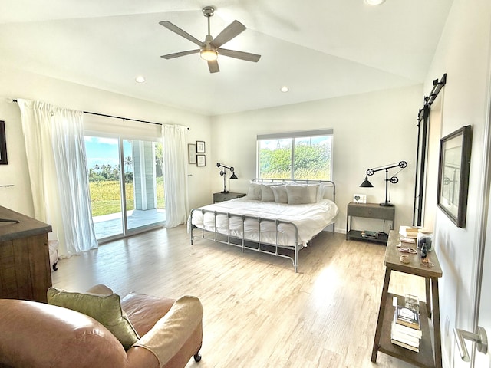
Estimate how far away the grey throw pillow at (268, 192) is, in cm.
483.2
